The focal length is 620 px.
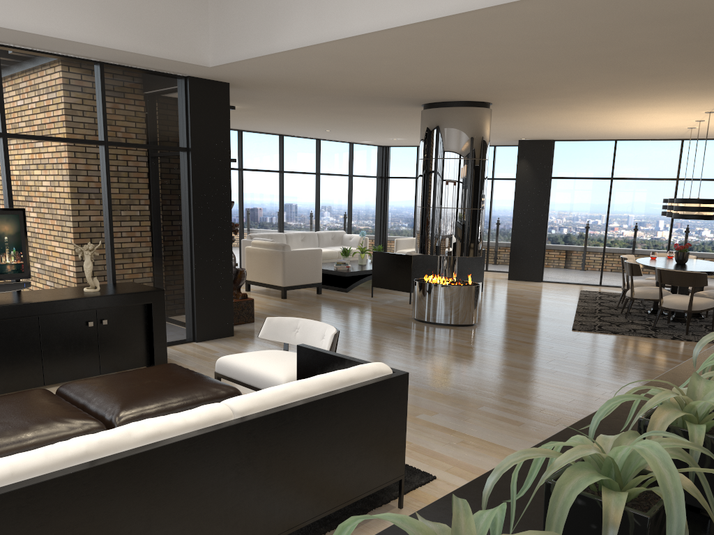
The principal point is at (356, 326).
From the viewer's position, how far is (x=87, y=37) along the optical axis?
4867 mm

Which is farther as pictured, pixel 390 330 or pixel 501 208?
pixel 501 208

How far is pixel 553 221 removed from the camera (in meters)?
12.1

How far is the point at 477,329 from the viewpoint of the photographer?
775 centimetres

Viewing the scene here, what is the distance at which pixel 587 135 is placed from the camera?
425 inches

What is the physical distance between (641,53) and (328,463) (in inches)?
160

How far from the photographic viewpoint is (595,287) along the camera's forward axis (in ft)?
38.6

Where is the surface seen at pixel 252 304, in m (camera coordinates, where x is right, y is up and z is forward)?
(-1.32, 0.28, 7.74)

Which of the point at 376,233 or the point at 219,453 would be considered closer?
the point at 219,453

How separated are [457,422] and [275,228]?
861cm

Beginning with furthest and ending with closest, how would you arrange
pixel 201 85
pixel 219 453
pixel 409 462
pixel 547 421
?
pixel 201 85
pixel 547 421
pixel 409 462
pixel 219 453

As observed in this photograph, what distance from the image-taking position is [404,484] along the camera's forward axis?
3230 mm

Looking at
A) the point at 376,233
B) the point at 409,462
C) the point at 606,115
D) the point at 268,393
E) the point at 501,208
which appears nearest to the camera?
the point at 268,393

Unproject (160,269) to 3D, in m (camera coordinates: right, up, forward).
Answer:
(-2.03, 0.59, 6.36)

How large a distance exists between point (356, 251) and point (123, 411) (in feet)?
27.9

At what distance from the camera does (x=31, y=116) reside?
5258 millimetres

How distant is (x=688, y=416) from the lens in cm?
114

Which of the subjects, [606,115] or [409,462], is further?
[606,115]

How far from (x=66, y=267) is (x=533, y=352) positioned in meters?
4.76

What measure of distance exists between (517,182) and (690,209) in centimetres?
467

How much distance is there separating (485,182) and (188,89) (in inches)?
142

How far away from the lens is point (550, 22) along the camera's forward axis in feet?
13.0

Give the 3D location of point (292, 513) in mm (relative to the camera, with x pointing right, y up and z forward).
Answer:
(-279, -807, 2659)
